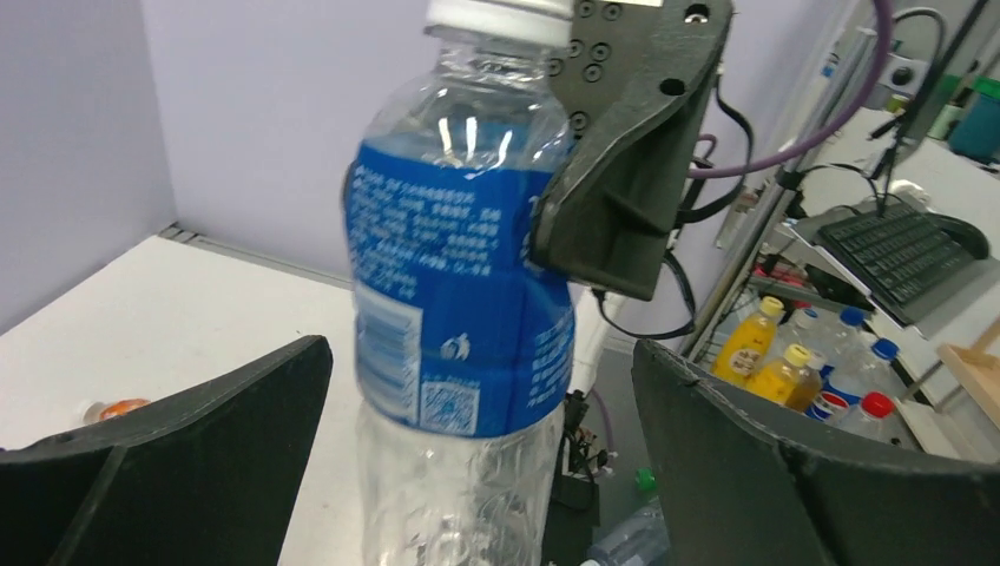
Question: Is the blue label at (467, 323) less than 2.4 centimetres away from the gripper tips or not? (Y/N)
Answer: N.

